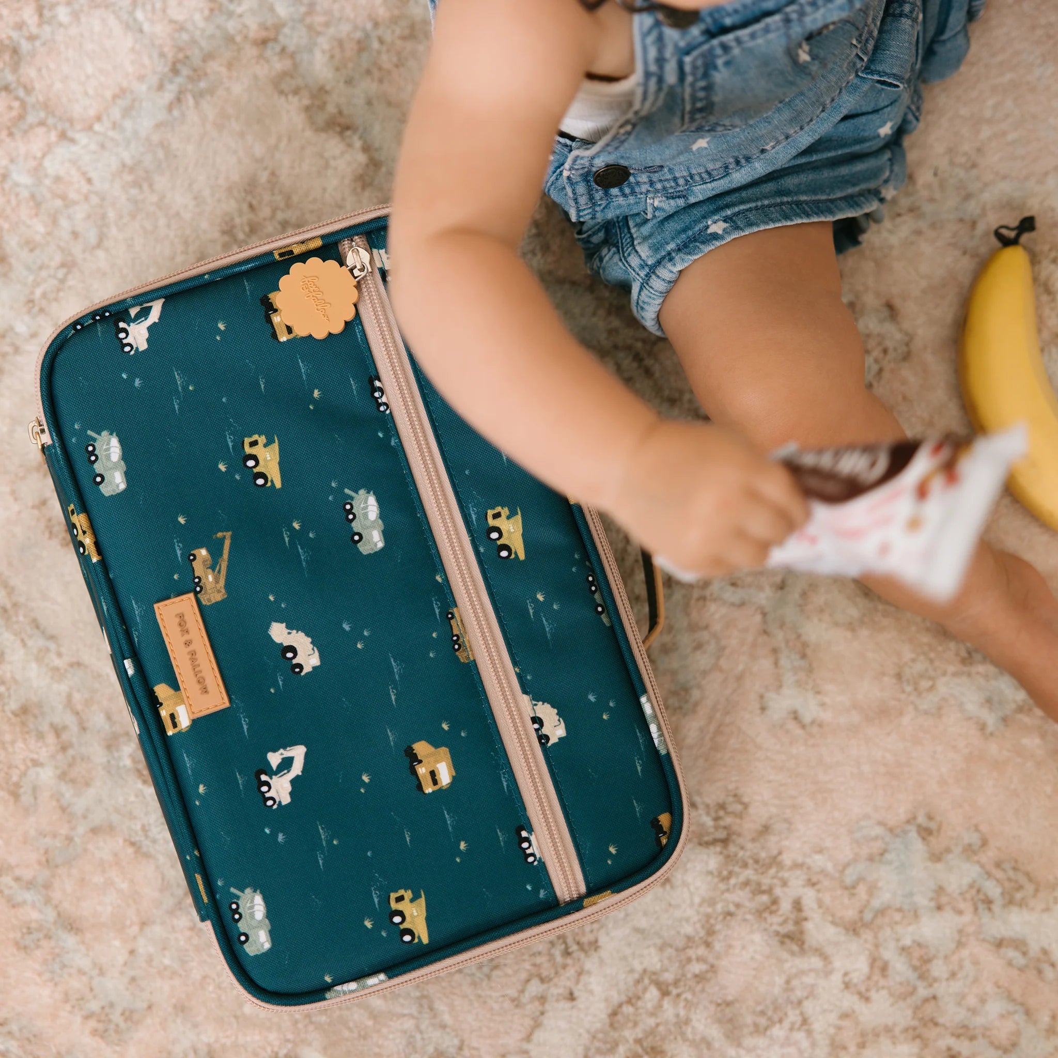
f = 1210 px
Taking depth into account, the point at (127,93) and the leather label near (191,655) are 299 millimetres apart.
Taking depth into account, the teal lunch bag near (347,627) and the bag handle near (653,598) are 151 millimetres apart.
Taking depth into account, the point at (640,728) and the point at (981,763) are 188 millimetres apart.
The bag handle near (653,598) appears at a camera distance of 588 millimetres.
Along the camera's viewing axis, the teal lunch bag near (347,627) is 535 millimetres out.
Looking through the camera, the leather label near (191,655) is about 533 millimetres away.
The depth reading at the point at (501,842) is 539 millimetres.
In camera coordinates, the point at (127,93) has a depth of 620 millimetres.
